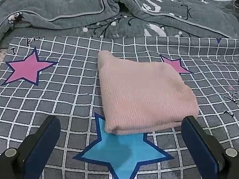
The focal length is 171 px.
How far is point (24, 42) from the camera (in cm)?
53.4
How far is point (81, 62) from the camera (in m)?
0.528
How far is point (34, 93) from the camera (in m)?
0.385
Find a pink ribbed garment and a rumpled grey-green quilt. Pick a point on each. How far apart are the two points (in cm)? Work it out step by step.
Pink ribbed garment: pixel (145, 94), depth ≈ 33.8 cm
Rumpled grey-green quilt: pixel (68, 15), depth ≈ 61.1 cm
Gap in the image plane ≈ 36.4 cm
Depth gap = 61.1 − 33.8 = 27.3 cm
Distance = √(gap in the image plane² + depth gap²) = √(36.4² + 27.3²) = 45.5 cm
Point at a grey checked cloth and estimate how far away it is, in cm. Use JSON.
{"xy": [40, 100], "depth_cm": 36.5}
